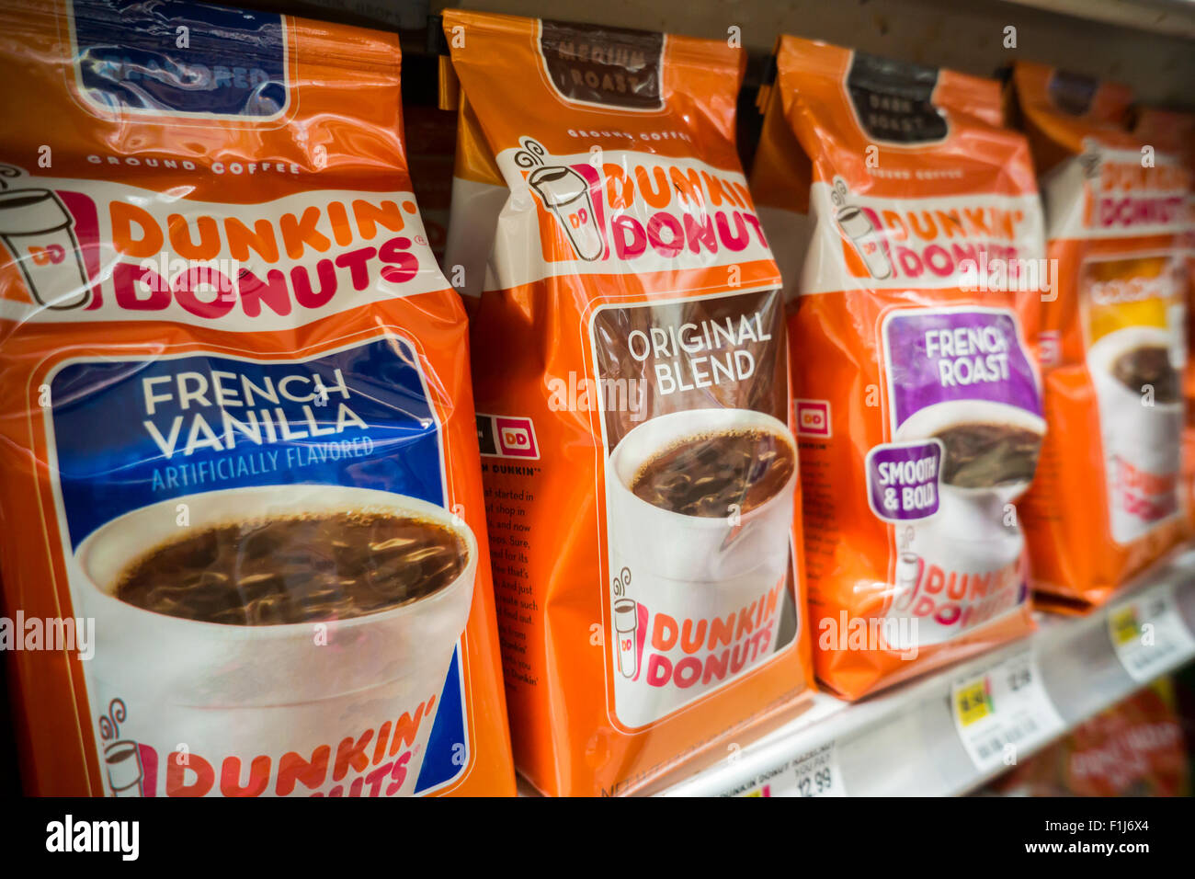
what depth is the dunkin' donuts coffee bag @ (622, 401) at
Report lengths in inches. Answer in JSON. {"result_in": 10.8}
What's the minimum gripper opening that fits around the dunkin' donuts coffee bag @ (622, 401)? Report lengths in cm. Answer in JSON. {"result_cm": 9.4}
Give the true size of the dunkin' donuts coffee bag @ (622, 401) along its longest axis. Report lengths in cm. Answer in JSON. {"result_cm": 23.0}
